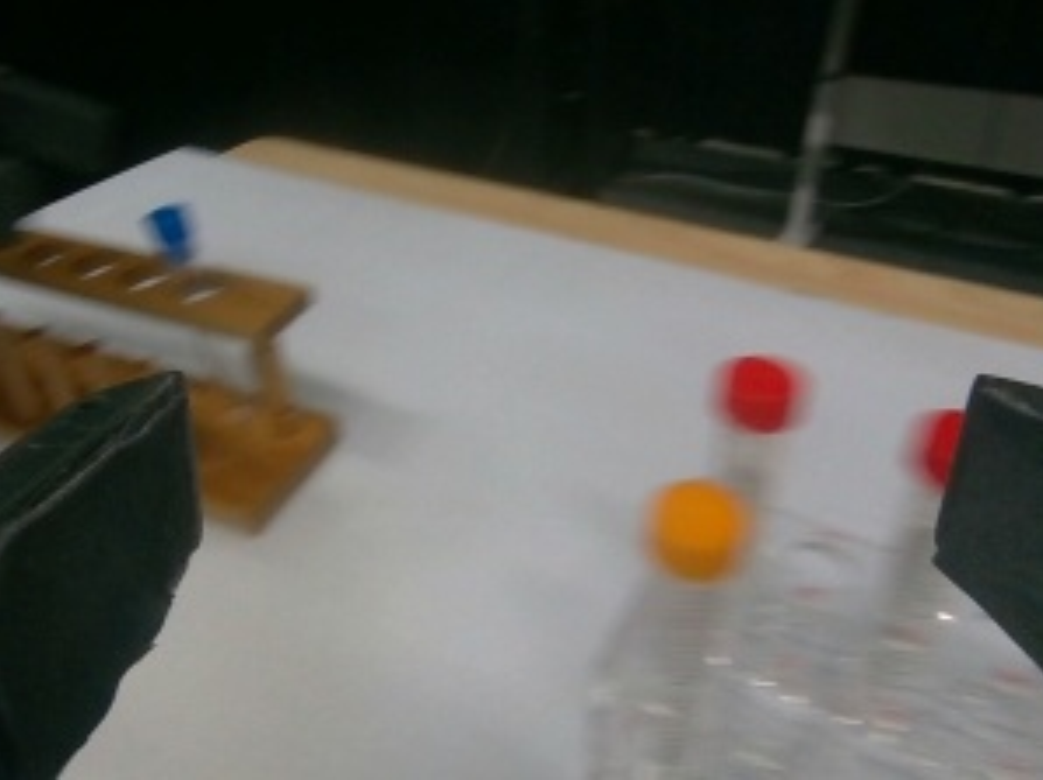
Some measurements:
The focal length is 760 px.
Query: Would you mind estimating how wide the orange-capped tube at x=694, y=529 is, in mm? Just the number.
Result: 20
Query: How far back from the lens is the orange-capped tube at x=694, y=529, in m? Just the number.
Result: 0.160
